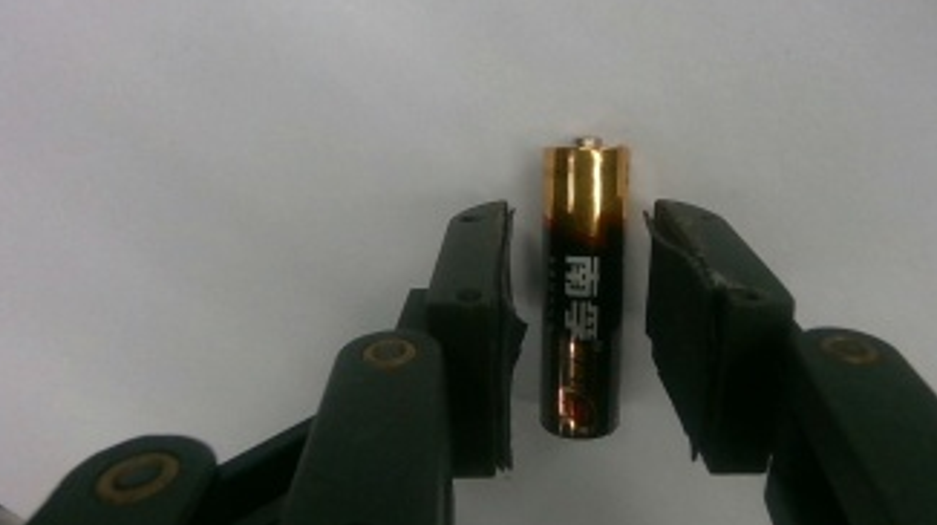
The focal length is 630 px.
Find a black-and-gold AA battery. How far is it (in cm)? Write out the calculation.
Location: (583, 165)
Edges: (582, 437), (587, 140)
Size in pixels = √((587 - 582)² + (437 - 140)²) = 297 px
True size ≈ 5.0 cm
Distance from the camera = focal length · true size / size in pixels = 630 · 5.0 / 297 = 10.6 cm
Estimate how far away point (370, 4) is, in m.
0.11
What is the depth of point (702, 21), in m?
0.10
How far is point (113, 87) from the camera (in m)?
0.11
